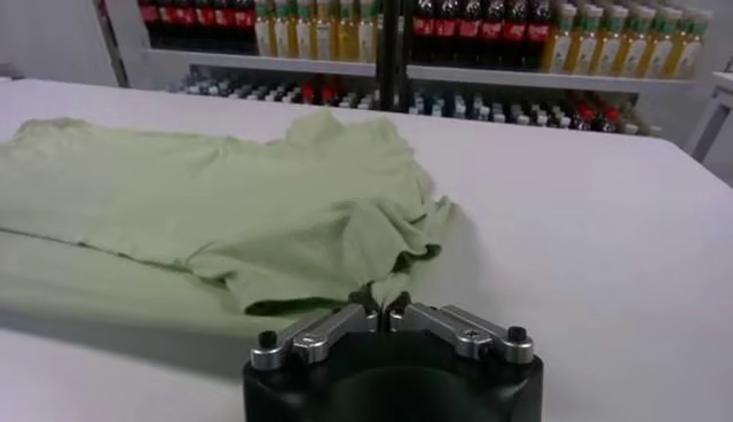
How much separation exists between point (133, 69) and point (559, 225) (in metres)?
1.584

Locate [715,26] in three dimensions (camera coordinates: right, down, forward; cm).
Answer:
(102.6, -55.1, 111.2)

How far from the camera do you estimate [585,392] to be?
0.758ft

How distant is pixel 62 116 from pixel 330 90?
0.964 m

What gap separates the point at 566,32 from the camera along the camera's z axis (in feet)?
3.849

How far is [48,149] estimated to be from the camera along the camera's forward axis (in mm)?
463

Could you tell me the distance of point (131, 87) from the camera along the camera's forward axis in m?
1.406

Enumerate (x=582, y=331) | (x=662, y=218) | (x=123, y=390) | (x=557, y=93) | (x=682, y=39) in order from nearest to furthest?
(x=123, y=390) → (x=582, y=331) → (x=662, y=218) → (x=682, y=39) → (x=557, y=93)

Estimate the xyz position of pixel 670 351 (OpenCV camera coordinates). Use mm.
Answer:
(208, 96, 258)

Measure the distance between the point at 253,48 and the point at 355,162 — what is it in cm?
112.1

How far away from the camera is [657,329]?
0.897 ft

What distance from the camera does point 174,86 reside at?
1.555 m

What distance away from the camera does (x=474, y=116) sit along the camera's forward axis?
1.354 metres

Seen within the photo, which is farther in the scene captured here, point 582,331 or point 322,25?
point 322,25

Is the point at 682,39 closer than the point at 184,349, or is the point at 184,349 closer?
the point at 184,349

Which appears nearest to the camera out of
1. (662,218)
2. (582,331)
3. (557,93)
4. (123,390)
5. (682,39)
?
(123,390)

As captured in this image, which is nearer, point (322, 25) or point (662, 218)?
point (662, 218)

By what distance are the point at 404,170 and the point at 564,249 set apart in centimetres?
19.0

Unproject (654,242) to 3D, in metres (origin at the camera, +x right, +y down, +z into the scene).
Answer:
(0.275, 0.029, 0.359)

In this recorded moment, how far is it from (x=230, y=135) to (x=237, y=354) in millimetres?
362

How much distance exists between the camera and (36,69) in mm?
2154

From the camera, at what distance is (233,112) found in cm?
61.3

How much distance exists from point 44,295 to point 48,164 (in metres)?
0.239
